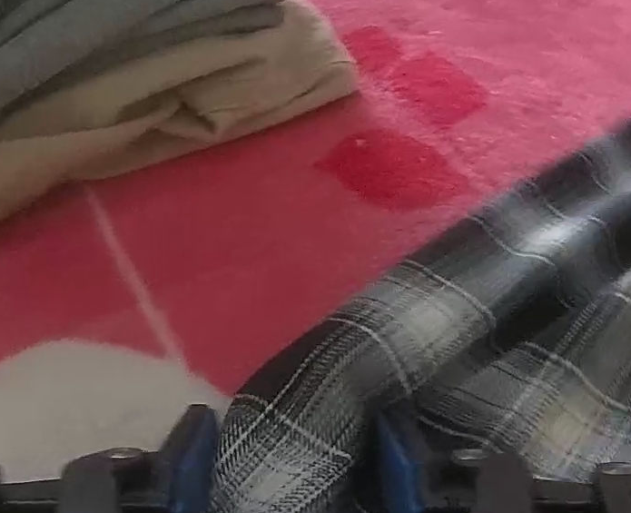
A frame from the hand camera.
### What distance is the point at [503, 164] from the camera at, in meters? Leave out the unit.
0.245

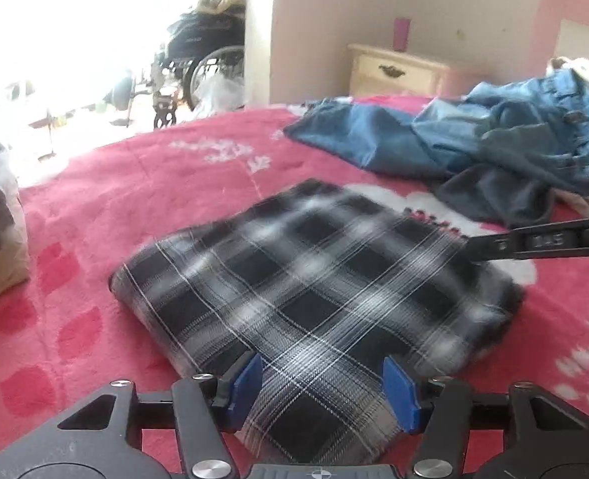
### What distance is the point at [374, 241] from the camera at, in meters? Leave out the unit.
0.297

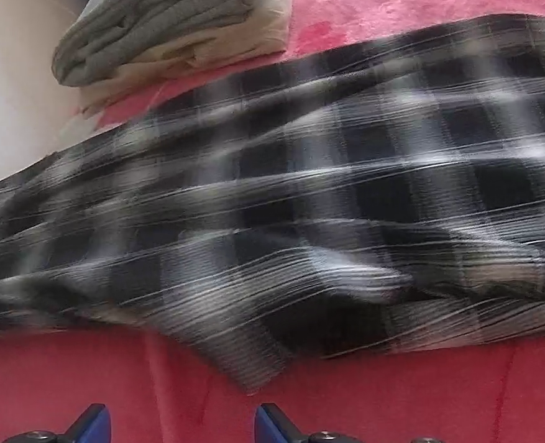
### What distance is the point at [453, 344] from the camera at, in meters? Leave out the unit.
0.176

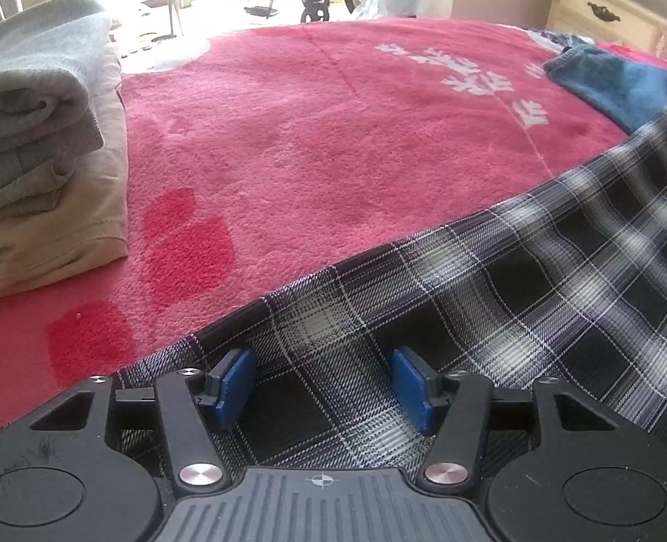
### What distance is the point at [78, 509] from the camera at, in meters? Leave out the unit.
0.049

